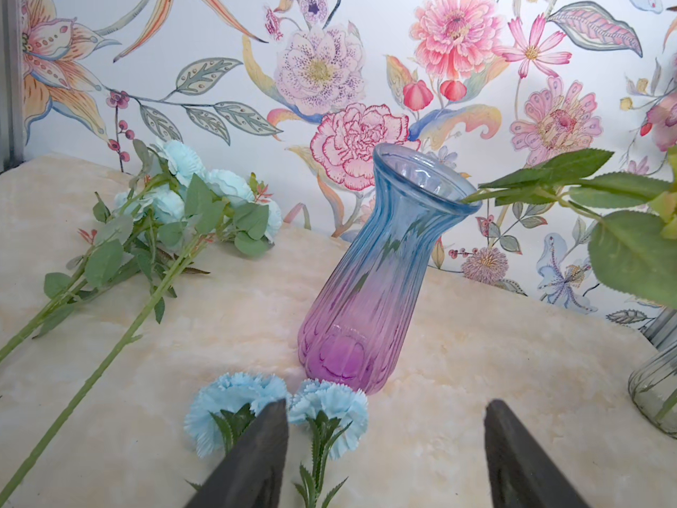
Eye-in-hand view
To shift a zoomed-in viewing window from the blue flower @ x=319, y=396 over to the thin green stem @ x=185, y=260, would the window move left or right?
Left
If a perception system reported the thin green stem @ x=185, y=260's side relative to the gripper in the camera view without error, which side would it report, right or left?
Left
